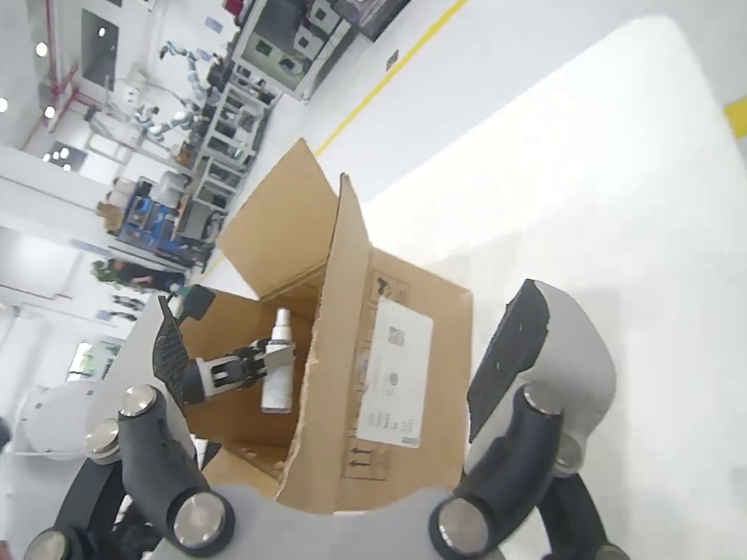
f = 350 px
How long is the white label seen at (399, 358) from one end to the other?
12.0 cm or so.
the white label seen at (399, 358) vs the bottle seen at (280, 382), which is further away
I'd go with the bottle.
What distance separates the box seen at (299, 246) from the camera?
Depth: 43.6 cm.
